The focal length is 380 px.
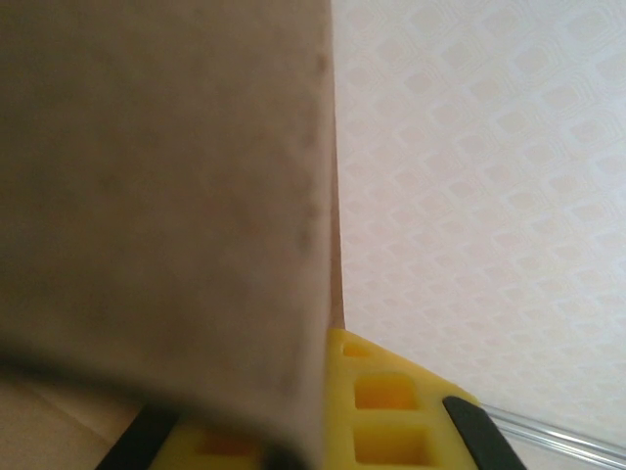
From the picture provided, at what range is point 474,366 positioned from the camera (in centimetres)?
70.1

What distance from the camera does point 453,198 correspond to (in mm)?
502

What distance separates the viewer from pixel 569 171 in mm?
423

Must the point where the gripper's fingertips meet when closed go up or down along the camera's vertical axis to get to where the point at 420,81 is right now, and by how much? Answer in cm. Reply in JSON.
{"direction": "up", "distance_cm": 20.0}

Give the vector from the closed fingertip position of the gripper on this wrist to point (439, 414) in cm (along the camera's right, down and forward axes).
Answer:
(1.9, -0.1, -3.6)

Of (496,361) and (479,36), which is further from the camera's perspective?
(496,361)

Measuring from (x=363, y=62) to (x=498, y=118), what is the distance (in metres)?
0.164

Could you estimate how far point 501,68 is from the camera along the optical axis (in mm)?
388

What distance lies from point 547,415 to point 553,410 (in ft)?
0.071

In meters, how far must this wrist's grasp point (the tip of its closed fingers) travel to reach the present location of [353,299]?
0.633

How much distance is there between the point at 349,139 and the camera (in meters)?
0.511

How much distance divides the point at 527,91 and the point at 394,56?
0.144 meters

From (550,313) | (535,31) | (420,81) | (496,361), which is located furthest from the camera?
(496,361)

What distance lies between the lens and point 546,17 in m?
0.349

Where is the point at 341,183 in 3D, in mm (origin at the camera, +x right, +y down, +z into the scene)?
(44, -73, 562)

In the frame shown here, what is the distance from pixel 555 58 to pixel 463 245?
25.7 centimetres

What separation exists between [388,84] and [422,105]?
0.149 ft

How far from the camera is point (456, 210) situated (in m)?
0.512

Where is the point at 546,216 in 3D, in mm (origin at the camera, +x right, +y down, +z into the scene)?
(288, -20, 466)

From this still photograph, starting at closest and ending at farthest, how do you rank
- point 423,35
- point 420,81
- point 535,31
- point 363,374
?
1. point 363,374
2. point 535,31
3. point 423,35
4. point 420,81

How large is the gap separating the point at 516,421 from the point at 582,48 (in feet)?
2.210

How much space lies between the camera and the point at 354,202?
573mm

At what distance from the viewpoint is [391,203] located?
0.547 meters

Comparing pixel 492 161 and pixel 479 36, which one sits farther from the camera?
pixel 492 161

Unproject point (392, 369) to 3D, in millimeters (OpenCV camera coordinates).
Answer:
(16, 26, 73)

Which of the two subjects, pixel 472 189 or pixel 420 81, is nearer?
pixel 420 81

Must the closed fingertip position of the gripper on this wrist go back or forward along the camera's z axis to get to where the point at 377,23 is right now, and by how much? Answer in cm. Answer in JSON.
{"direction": "forward", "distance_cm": 31.5}
